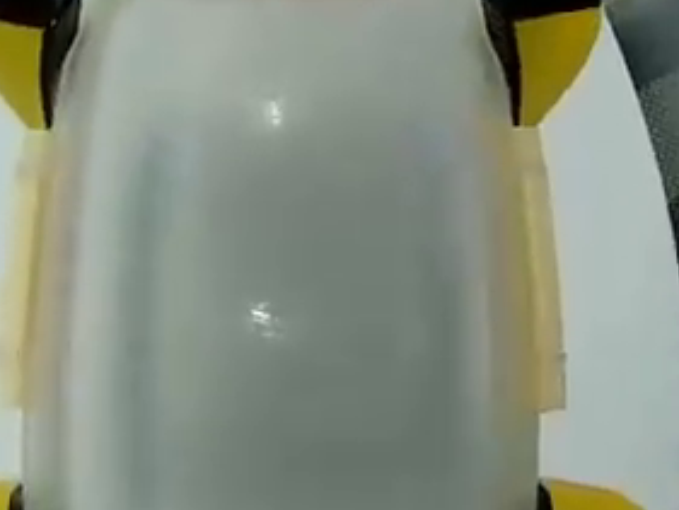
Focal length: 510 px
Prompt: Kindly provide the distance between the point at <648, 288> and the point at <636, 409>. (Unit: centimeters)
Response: approximately 4.9cm

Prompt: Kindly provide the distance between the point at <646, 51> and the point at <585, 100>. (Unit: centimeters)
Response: approximately 6.8cm

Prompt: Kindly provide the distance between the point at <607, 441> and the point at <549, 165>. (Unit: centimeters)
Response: approximately 11.0cm

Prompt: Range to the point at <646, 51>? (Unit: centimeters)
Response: approximately 21.9cm

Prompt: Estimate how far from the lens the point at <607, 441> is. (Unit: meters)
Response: approximately 0.167m

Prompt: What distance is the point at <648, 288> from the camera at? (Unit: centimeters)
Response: approximately 18.2cm

